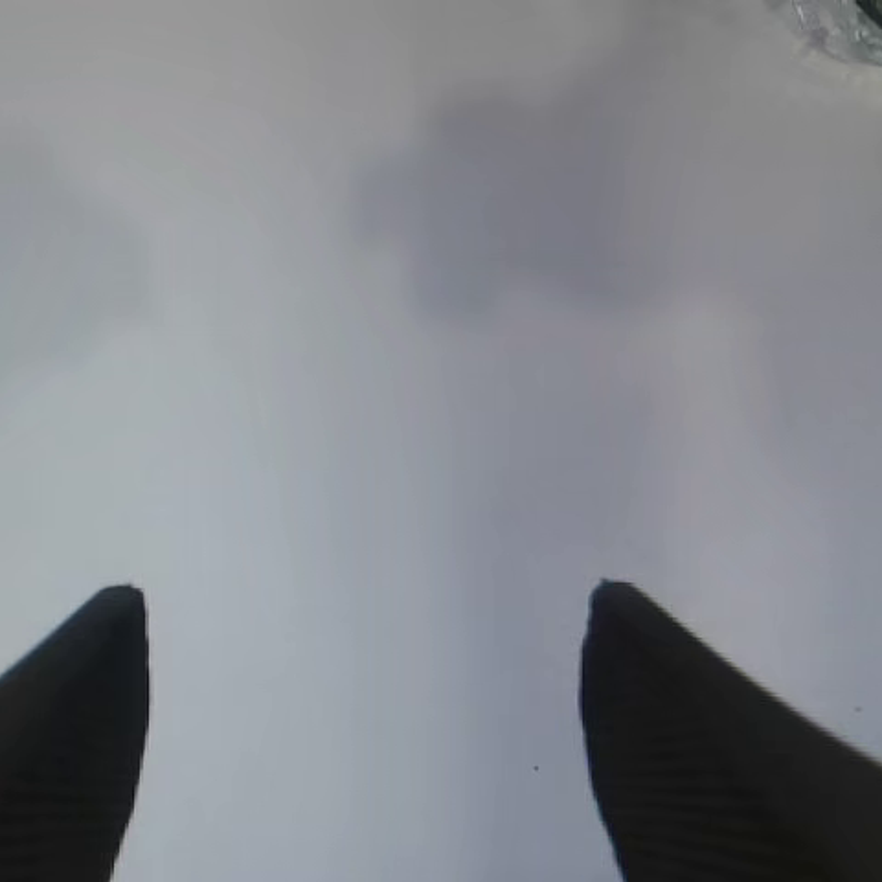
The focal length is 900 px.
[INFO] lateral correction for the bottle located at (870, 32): Right: 14 cm.
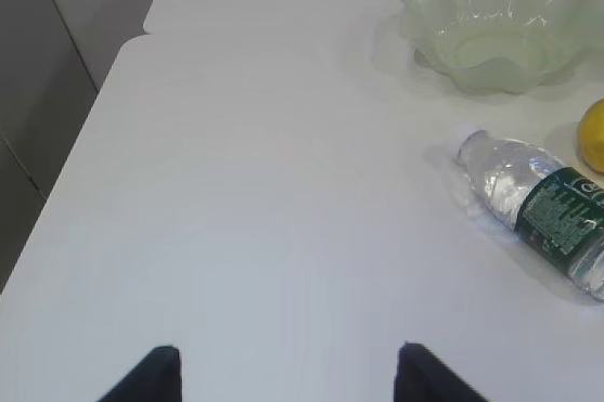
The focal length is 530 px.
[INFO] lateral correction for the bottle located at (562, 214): Right: 19 cm.
